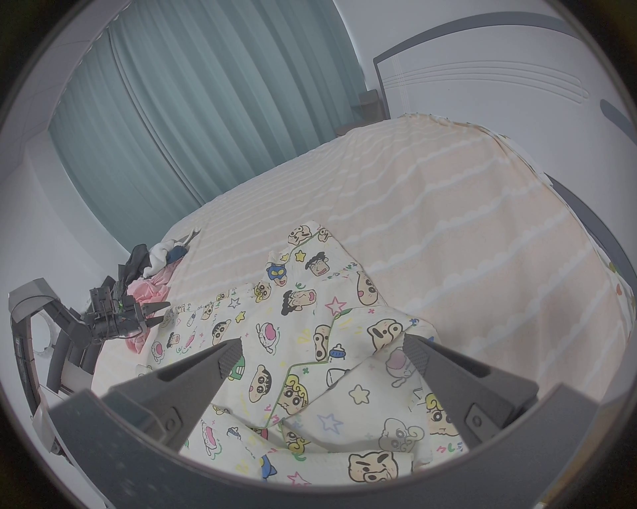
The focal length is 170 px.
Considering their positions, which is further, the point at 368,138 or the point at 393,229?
the point at 368,138

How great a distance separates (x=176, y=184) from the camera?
4.120 feet

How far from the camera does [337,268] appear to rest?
0.27m

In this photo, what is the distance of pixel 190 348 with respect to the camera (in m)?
0.28

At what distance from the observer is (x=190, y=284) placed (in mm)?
451

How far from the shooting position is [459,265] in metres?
0.18

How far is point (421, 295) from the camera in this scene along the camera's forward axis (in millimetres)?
196

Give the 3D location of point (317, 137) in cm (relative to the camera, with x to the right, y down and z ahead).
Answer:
(-0.8, -95.9, 124.4)

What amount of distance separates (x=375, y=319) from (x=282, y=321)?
0.468ft

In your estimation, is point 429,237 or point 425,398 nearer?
point 425,398

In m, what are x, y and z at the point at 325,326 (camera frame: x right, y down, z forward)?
(0.010, 0.093, 0.213)

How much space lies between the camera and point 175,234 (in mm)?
1006

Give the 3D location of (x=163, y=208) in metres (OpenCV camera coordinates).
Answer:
(-1.610, -0.482, 1.376)

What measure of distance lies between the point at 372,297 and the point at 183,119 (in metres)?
1.77

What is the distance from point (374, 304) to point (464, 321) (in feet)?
0.38

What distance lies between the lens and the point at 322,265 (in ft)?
0.96

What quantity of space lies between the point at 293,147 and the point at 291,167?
0.55 metres

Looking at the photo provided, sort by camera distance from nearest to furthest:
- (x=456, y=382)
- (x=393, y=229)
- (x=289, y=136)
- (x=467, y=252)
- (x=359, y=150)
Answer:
(x=456, y=382) < (x=467, y=252) < (x=393, y=229) < (x=359, y=150) < (x=289, y=136)

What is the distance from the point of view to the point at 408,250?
0.24m

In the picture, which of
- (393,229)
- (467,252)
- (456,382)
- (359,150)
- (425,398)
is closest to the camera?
(456,382)

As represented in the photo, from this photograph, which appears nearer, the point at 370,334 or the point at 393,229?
the point at 370,334

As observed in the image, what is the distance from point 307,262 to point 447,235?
0.768ft

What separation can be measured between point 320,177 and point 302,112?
3.154 feet
